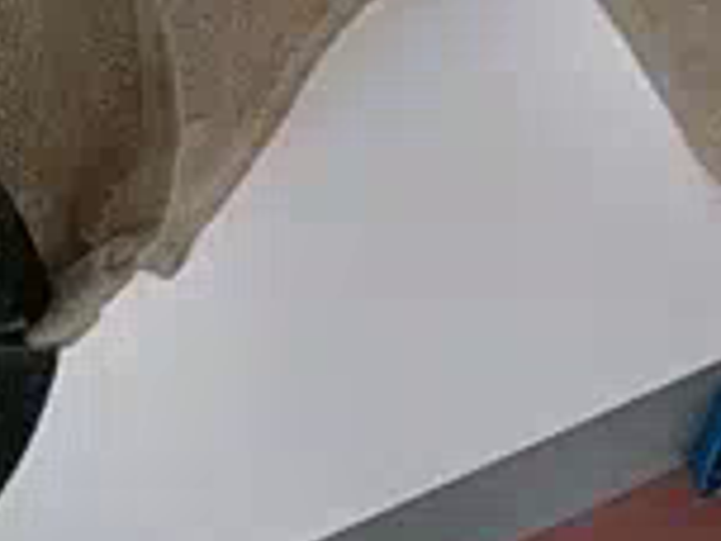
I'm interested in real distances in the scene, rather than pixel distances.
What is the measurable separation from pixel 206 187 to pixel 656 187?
0.702 feet

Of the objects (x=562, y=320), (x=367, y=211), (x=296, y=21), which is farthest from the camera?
(x=562, y=320)

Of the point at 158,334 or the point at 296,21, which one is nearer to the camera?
the point at 296,21

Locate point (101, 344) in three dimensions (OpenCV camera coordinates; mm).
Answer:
(-104, 30, 419)

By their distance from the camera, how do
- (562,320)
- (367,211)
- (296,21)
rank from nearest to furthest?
(296,21) < (367,211) < (562,320)

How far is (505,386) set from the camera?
0.53 metres

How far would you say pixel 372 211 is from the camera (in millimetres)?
425

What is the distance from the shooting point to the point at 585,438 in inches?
83.16

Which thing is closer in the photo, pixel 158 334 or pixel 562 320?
pixel 158 334

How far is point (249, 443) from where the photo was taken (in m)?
0.49

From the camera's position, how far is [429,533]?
6.955 ft

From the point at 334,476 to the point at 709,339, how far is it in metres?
0.22

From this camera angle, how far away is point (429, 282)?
1.519 ft

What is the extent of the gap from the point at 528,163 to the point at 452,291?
0.07 m

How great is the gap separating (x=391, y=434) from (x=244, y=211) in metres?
0.17

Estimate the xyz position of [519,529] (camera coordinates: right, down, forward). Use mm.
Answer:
(351, 572, 2235)

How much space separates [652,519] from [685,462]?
20.4 centimetres

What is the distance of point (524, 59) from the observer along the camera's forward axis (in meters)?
0.41

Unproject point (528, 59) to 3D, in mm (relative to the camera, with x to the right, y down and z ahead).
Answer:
(66, -82, 406)

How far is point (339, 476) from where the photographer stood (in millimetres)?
527

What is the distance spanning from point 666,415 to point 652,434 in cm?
5.6

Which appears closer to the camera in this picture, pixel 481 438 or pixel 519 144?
pixel 519 144

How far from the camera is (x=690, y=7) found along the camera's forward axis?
16.40 inches
